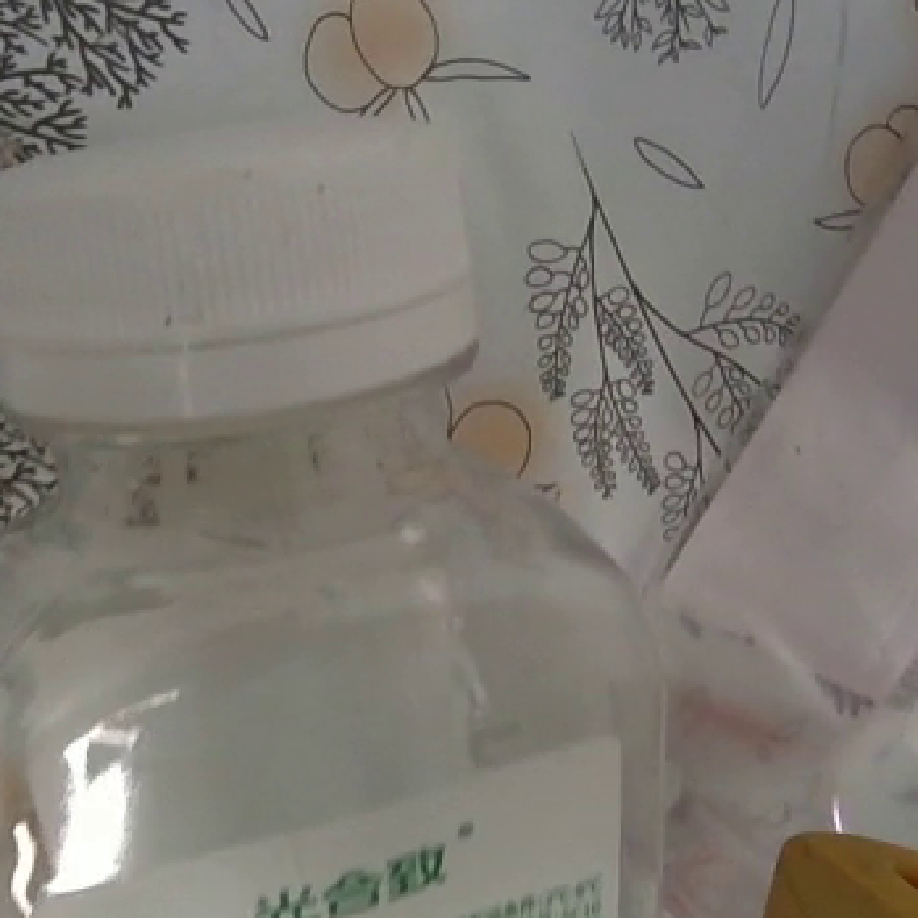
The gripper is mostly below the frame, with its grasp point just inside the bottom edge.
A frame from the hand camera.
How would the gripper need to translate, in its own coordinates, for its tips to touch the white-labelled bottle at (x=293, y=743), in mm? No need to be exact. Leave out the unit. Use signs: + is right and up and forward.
-3, +19, -3

